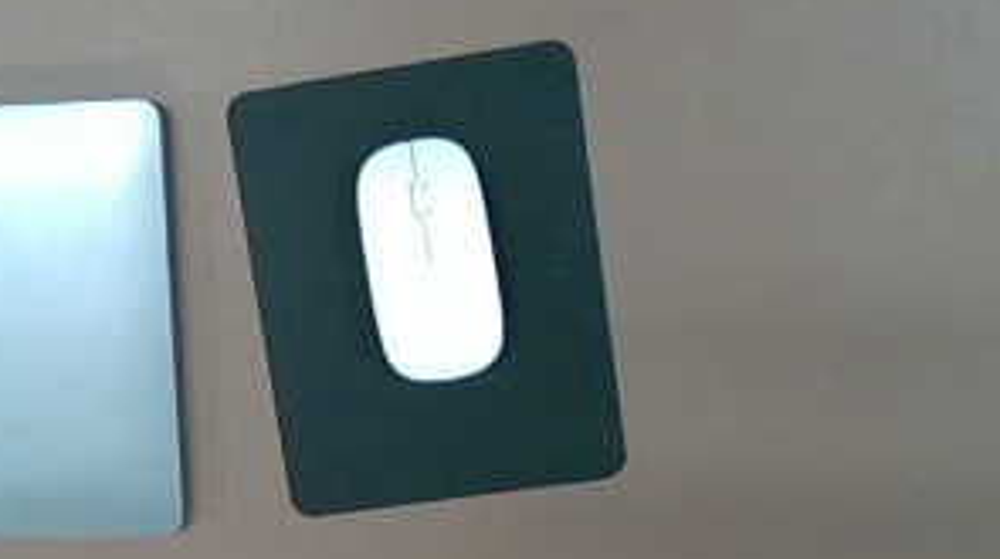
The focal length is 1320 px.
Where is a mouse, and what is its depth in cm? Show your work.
Pixel: (418, 191)
Endpoints: (410, 142), (450, 382)
Span in the image = sqrt((450 - 410)^2 + (382 - 142)^2) = 243 px
Actual span ≈ 11.3 cm
Distance from the camera = focal length * actual span / span in the image = 1320 * 11.3 / 243 = 61.4 cm
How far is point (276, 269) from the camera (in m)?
0.64
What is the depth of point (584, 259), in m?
0.62
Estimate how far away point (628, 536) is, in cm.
64.2
